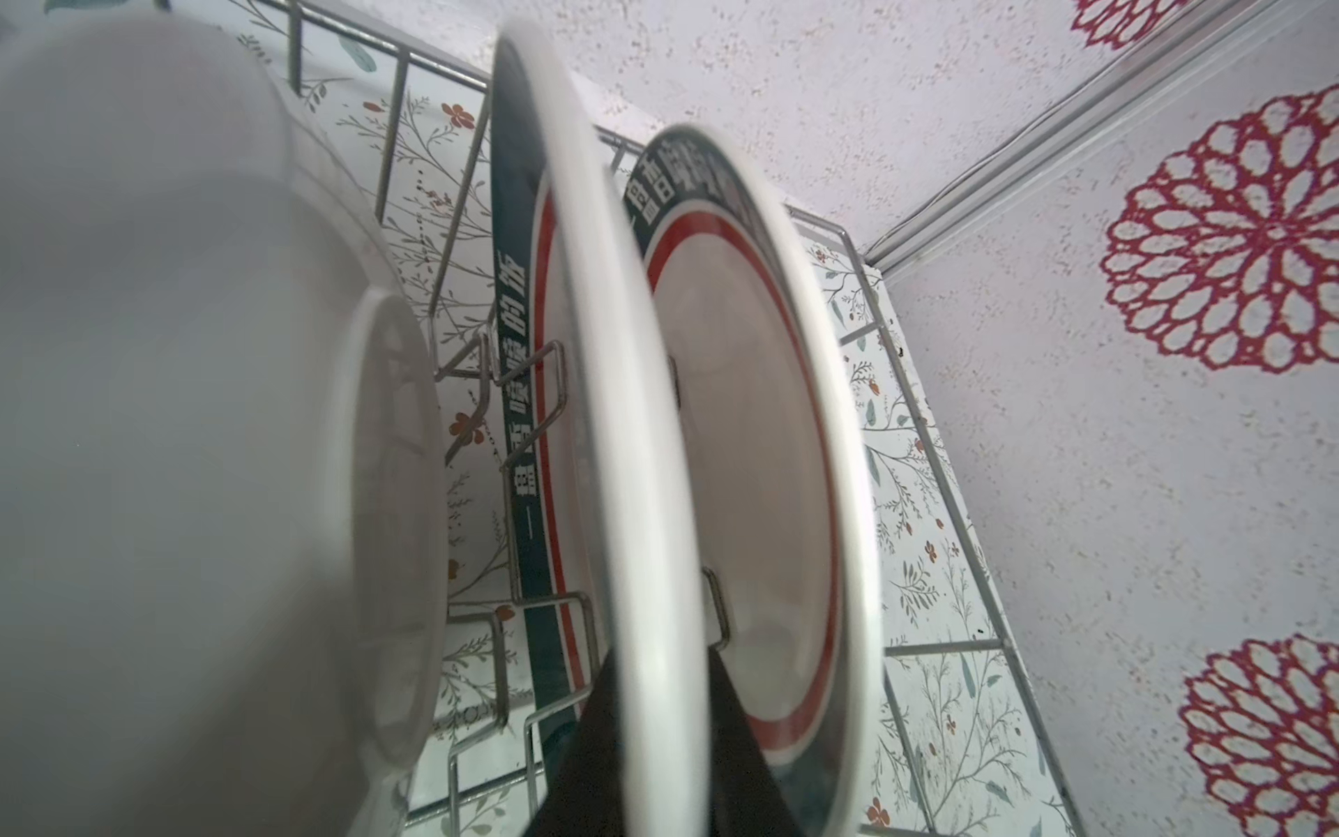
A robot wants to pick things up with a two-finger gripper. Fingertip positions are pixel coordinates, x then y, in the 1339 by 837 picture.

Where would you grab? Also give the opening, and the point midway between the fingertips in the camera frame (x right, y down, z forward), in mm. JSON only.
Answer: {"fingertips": [[349, 104], [430, 139]], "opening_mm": 27, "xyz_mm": [-105, -103, 179]}

